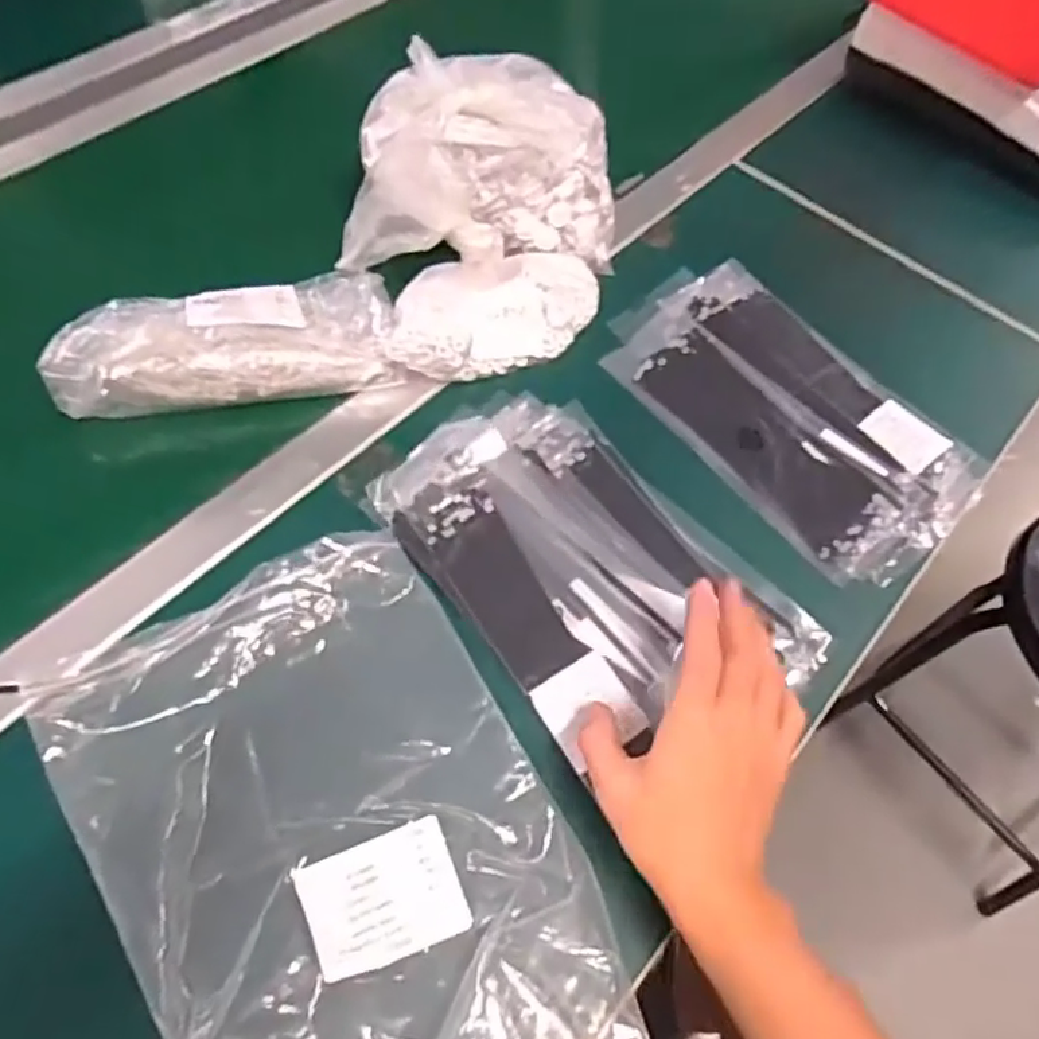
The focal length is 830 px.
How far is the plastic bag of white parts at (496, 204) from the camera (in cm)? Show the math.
Opposite edges: (474, 56), (474, 380)
Actual size ≈ 25.6 cm
Size in pixels = 380 - 56 = 324 px
Depth = focal length × actual size / size in pixels = 830 × 25.6 / 324 = 65.6 cm
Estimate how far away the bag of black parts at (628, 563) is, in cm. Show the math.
Opposite edges: (429, 436), (655, 727)
Actual size ≈ 23.7 cm
Size in pixels = √((655 - 429)² + (727 - 436)²) = 368 px
Depth = focal length × actual size / size in pixels = 830 × 23.7 / 368 = 53.5 cm
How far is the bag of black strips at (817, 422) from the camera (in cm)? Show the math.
Opposite edges: (641, 304), (937, 546)
Actual size ≈ 29.0 cm
Size in pixels = √((937 - 641)² + (546 - 304)²) = 382 px
Depth = focal length × actual size / size in pixels = 830 × 29.0 / 382 = 63.0 cm
